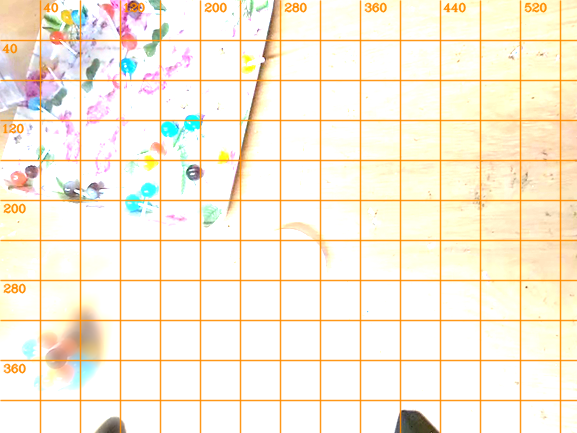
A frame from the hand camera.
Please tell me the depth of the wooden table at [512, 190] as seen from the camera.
0.238 m.
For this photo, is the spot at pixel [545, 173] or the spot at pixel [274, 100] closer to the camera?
The spot at pixel [545, 173].
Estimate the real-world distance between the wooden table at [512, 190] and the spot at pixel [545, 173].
0.019 m.
